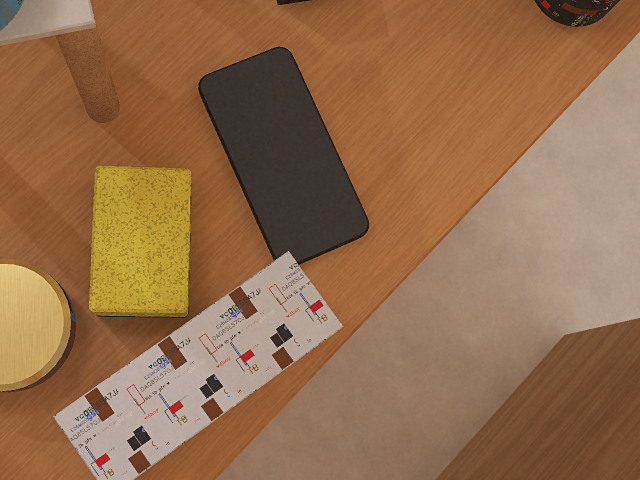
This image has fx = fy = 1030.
Camera distance of the spot at (585, 149)?
A: 344cm
B: 165cm
C: 80cm
D: 38cm
B

In three-dimensional space, how far apart are the spot at (584, 321) and the box @ (198, 372)?
A: 54cm
B: 111cm
C: 229cm
B

which is deeper the spot at (584, 321) or the box @ (198, 372)
A: the box @ (198, 372)
B: the spot at (584, 321)
B

